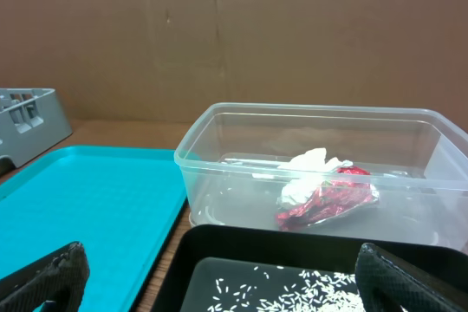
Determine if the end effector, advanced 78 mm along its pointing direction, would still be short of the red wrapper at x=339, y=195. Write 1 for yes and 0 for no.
1

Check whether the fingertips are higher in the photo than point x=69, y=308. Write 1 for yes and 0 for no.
1.

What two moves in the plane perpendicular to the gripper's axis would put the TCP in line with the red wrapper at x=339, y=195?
It's 4.5 in right and 3.0 in down in the gripper's frame.

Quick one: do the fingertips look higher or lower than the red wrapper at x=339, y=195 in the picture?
In the picture, the fingertips appear lower than the red wrapper at x=339, y=195.

